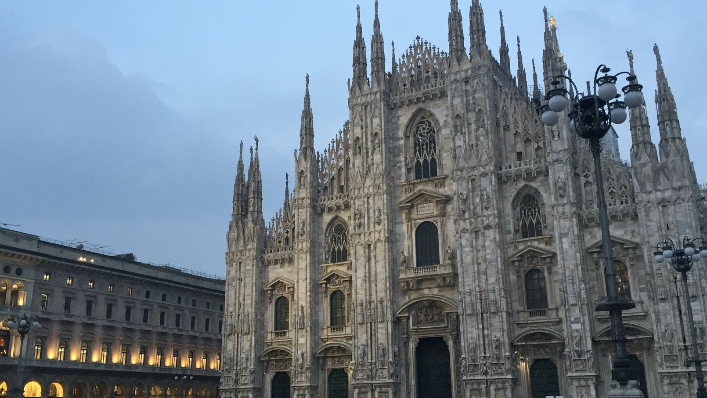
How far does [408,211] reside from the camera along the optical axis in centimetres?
4104

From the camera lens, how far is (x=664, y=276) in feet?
106

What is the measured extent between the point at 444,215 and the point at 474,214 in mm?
2316

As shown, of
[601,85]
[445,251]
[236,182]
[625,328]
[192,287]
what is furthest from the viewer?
[192,287]

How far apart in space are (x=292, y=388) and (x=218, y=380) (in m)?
25.9

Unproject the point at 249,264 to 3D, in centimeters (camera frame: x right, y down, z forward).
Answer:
(-695, 435, 4522)

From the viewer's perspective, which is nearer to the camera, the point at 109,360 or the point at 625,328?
the point at 625,328

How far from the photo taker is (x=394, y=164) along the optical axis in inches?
1681

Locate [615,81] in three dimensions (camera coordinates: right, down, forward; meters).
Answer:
(6.21, -2.79, 16.01)

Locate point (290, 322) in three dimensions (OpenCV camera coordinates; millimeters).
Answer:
(-3985, 7848, 43214)

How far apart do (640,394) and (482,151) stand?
25404 mm

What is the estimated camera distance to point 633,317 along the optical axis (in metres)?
32.8

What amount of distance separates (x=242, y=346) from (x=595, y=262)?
2261 centimetres

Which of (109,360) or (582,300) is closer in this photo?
(582,300)

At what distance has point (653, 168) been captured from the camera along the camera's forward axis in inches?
1330

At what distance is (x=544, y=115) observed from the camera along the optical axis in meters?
16.6

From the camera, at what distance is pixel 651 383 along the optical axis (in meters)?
32.2

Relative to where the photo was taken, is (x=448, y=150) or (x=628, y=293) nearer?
(x=628, y=293)

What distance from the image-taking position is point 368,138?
43.2m

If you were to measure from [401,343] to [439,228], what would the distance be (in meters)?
7.05

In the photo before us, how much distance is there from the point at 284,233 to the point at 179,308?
71.6 ft

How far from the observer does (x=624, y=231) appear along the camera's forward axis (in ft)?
112

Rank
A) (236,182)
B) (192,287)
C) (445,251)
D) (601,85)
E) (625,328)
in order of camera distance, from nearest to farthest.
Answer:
(601,85) < (625,328) < (445,251) < (236,182) < (192,287)
